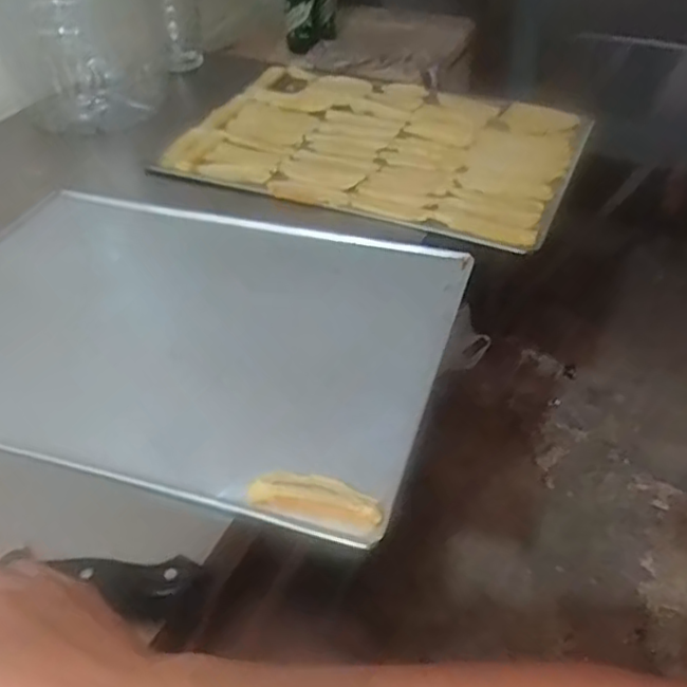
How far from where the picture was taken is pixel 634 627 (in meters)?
1.212

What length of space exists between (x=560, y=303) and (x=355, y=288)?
4.940 ft

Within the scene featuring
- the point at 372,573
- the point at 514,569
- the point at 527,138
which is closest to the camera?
the point at 527,138

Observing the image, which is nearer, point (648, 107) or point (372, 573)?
point (372, 573)

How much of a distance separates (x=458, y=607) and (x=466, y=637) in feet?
0.175

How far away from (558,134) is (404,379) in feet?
1.230

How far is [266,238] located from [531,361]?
102.5cm

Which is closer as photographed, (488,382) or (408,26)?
(408,26)

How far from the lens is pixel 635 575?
51.56 inches

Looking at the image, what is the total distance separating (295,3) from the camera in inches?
48.13

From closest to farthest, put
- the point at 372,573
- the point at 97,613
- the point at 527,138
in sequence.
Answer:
the point at 97,613
the point at 527,138
the point at 372,573

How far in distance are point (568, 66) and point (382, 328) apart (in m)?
1.011

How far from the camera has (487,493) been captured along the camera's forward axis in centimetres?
141.1

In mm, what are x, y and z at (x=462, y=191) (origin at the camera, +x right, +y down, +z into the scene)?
(127, -163, 758)

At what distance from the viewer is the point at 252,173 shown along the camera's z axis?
0.772 m

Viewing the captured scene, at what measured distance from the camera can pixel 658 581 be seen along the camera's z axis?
1299 millimetres

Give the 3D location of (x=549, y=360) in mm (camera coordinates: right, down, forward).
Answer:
(471, 40, 1621)

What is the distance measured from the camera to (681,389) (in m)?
1.568

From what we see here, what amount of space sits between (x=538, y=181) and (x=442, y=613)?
0.781 metres

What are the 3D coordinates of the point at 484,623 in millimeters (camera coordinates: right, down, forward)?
(246, 488, 1236)

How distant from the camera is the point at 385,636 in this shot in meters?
1.127

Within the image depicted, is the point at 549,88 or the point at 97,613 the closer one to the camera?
the point at 97,613

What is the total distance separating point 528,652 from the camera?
1.225 meters
